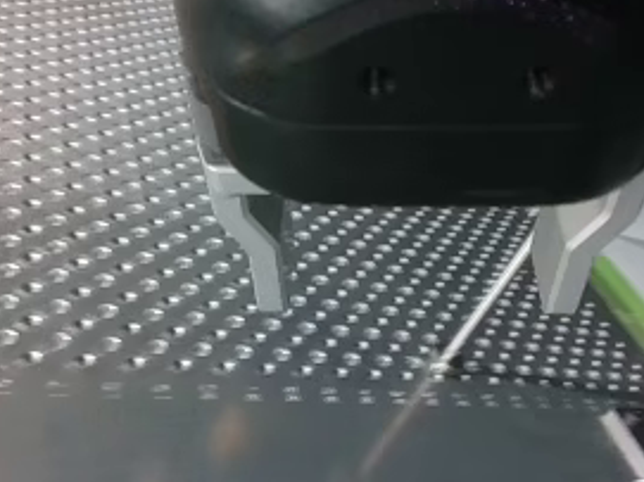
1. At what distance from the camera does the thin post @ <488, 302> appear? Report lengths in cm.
Approx. 37.0 centimetres
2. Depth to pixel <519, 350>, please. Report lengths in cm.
Approx. 43.7 centimetres
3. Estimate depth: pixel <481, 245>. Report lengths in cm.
Approx. 52.5 centimetres
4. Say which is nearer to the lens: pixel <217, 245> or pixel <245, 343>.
Pixel <245, 343>
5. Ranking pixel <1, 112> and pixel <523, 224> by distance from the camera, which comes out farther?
Pixel <523, 224>
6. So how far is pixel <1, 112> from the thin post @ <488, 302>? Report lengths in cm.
Approx. 28.5 centimetres
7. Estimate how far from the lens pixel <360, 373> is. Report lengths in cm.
Approx. 36.0 centimetres
